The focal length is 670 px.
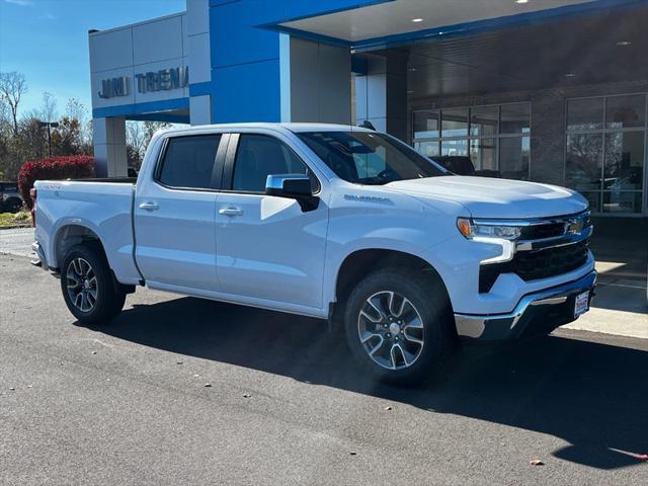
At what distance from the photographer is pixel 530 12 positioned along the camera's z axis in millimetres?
11133

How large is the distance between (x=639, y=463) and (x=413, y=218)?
213 cm

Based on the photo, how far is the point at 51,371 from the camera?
5754 mm

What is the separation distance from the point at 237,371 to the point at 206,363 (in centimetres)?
38

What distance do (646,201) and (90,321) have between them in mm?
17569

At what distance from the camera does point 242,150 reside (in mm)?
6156

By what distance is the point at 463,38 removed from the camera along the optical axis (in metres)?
13.2

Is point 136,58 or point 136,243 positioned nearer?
point 136,243

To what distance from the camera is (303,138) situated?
5.83m

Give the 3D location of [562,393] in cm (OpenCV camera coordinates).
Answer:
(181, 114, 504)

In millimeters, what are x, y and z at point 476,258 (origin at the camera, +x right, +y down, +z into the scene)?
(1054, 109, 4602)

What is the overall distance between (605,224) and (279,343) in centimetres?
1416

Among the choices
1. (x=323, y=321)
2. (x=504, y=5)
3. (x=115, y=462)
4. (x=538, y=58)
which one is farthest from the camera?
(x=538, y=58)

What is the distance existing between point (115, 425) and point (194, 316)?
10.8 feet

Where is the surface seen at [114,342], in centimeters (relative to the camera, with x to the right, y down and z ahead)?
(-210, 100, 668)

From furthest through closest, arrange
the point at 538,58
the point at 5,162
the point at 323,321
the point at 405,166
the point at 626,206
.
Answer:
1. the point at 5,162
2. the point at 626,206
3. the point at 538,58
4. the point at 323,321
5. the point at 405,166

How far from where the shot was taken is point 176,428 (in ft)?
14.6

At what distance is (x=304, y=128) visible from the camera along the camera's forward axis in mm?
6066

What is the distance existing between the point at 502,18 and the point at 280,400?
29.2 feet

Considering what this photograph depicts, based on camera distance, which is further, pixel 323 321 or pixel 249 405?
pixel 323 321

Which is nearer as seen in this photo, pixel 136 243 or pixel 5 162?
pixel 136 243

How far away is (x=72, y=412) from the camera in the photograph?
476 centimetres

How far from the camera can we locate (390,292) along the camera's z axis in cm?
506
